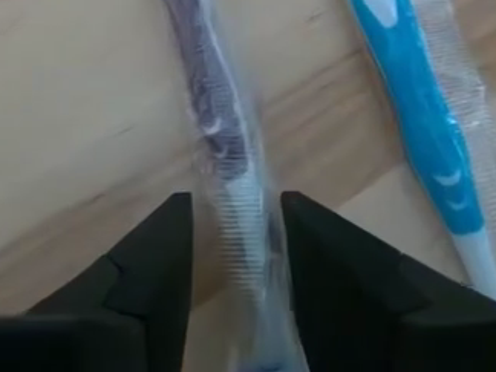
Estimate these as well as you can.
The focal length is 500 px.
Should a rope on the wrapped blue toothbrush at (x=409, y=106) be pulled rightwards to centre it in the frame?
A. yes
B. no
B.
If one person said the wrapped purple toothbrush at (x=207, y=121) is left of the wrapped blue toothbrush at (x=409, y=106) and another said the wrapped blue toothbrush at (x=409, y=106) is left of the wrapped purple toothbrush at (x=207, y=121), which claim would be right, the second claim or the first claim?
A. the first claim
B. the second claim
A.
